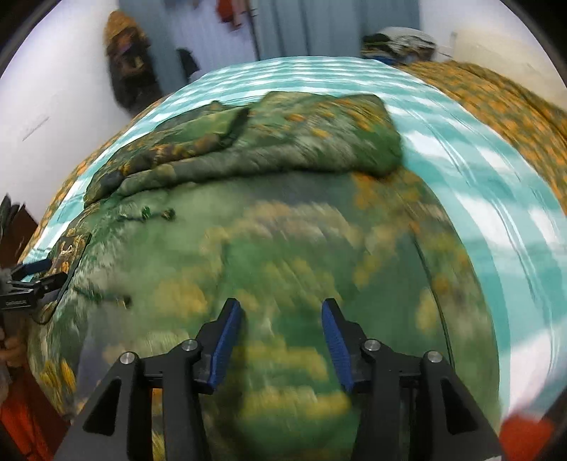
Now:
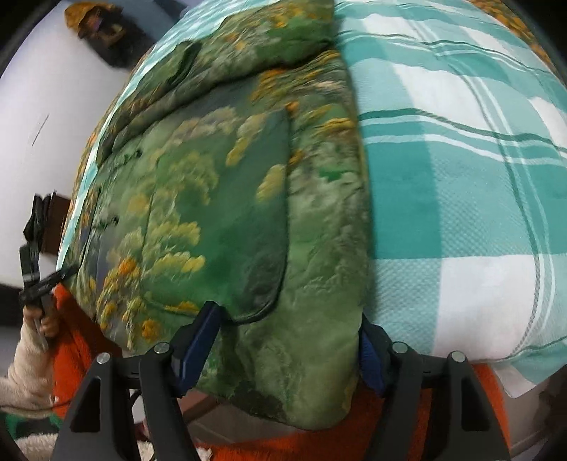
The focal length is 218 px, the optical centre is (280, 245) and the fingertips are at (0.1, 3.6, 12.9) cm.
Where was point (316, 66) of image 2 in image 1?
[407, 186]
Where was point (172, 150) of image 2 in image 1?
[258, 240]
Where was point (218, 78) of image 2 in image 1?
[306, 163]
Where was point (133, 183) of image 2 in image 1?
[167, 258]
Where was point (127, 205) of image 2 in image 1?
[155, 288]
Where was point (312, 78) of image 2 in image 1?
[416, 200]
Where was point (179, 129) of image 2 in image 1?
[257, 211]
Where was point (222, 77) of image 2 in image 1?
[310, 163]
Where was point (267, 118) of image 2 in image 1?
[398, 237]
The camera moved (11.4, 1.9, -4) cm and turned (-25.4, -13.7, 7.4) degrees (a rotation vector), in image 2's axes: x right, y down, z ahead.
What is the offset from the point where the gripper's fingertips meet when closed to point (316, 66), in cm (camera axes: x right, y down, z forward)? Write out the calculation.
Match in image 1: (407, 186)
Lens distortion: too large to triangulate
Estimated depth ≈ 14.0 cm
Right of the camera ≈ 3.1 cm
Down from the camera ≈ -15.6 cm
From the fingertips = (right, down, depth) − fingertips = (3.1, -15.6, 14.0) − (0.1, 3.6, 12.9) = (3.0, -19.2, 1.1) cm
Would the fingertips close on that exact spot? no
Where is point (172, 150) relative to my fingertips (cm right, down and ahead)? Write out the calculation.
Match in image 1: (258, 240)
Lens distortion: too large to triangulate
Estimated depth ≈ 17.8 cm
Right of the camera ≈ -10.5 cm
Down from the camera ≈ -9.3 cm
From the fingertips = (right, down, depth) − fingertips = (-10.5, -9.3, 17.8) − (0.1, 3.6, 12.9) = (-10.6, -12.9, 4.9) cm
Would the fingertips close on that exact spot? no
